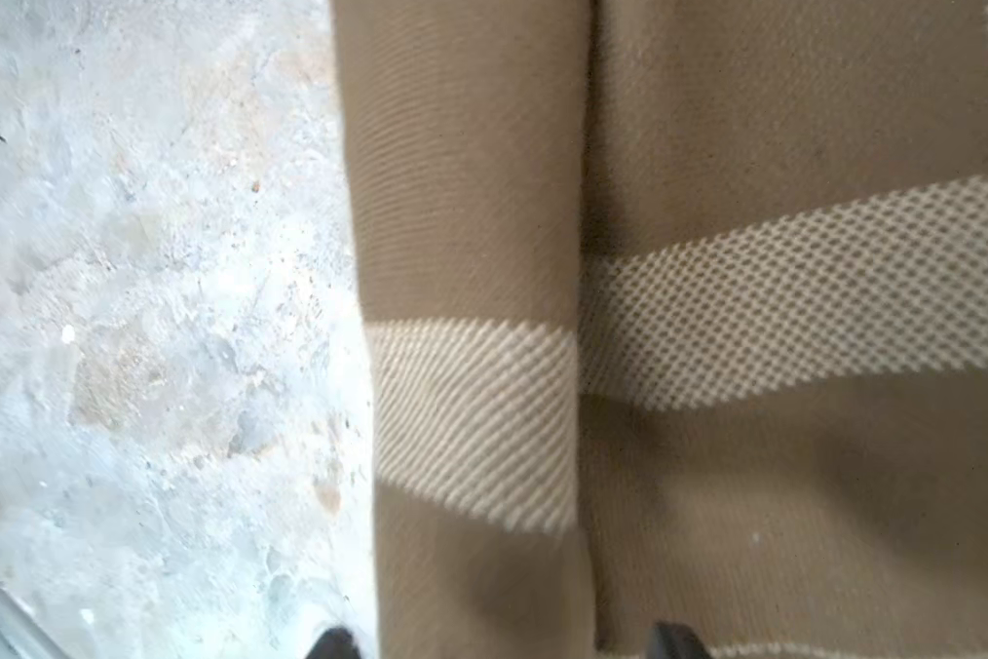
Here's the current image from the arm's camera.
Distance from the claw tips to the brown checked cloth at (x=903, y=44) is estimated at 122 mm.
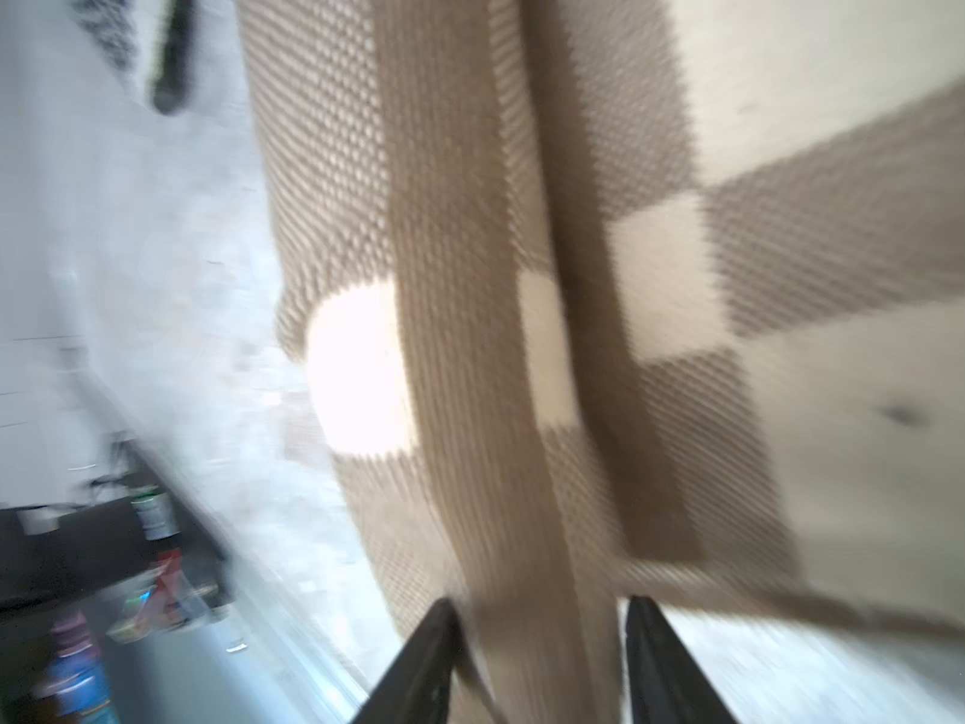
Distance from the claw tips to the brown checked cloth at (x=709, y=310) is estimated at 77 mm.
